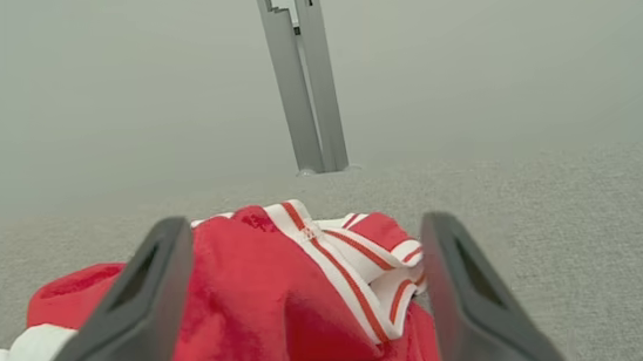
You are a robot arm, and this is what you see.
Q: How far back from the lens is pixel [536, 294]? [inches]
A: 12.2 inches
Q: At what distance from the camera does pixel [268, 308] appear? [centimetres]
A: 20.5 centimetres
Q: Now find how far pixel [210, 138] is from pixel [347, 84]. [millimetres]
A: 220 millimetres
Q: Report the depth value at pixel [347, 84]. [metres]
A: 0.780 metres
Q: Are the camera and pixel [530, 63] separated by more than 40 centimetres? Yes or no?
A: yes
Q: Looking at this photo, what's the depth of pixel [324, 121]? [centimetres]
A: 80.7 centimetres
